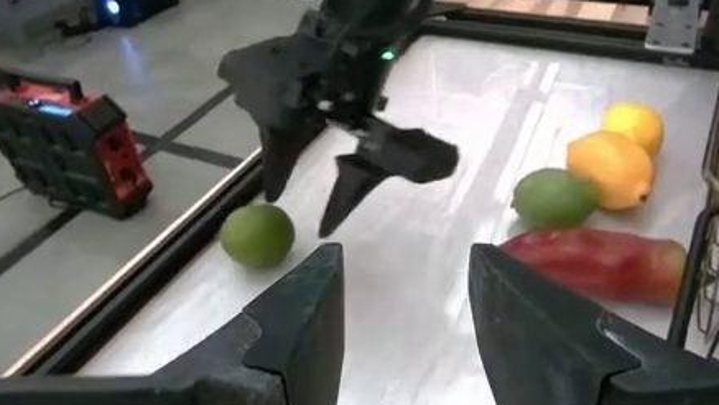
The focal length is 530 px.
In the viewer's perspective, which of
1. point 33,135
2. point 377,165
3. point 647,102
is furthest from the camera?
point 33,135

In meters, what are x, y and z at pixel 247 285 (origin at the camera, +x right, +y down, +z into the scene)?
(-0.083, 0.061, 0.397)

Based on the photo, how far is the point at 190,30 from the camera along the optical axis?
2.977m

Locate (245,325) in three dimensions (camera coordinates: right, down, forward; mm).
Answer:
(-15, 16, 71)

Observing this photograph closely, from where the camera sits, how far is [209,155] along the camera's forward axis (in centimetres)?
199.2

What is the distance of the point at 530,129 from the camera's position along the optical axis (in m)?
0.523

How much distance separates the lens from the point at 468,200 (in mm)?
451

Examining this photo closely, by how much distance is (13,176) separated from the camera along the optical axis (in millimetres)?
2003

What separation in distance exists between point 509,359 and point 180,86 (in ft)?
8.447

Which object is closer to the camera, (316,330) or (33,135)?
(316,330)

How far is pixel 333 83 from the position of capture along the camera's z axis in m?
0.286

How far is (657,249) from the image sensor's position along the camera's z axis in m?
0.345

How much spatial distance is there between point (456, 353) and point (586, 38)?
47.2 centimetres

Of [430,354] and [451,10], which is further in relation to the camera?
[451,10]

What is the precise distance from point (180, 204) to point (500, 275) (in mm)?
1803

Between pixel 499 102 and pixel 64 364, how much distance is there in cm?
45.7

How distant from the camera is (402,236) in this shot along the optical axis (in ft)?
1.392

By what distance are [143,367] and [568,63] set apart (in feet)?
1.787

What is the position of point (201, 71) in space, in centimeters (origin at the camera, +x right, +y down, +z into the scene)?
(-76.7, -63.6, 255.2)

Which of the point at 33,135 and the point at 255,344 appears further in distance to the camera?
the point at 33,135

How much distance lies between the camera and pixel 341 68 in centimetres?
28.7

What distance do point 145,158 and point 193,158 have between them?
0.194 metres

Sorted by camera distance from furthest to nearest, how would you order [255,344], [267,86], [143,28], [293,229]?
[143,28] > [293,229] > [267,86] > [255,344]
